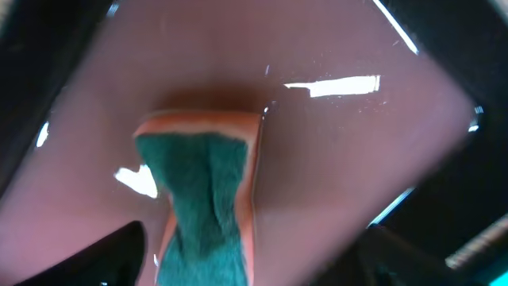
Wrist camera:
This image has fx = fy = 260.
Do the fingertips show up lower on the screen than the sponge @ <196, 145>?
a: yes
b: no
a: yes
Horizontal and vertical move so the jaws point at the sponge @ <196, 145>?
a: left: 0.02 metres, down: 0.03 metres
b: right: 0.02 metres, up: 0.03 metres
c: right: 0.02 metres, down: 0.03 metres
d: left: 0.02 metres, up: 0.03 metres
d: left: 0.02 metres, up: 0.03 metres
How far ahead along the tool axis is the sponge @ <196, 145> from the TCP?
0.02 metres
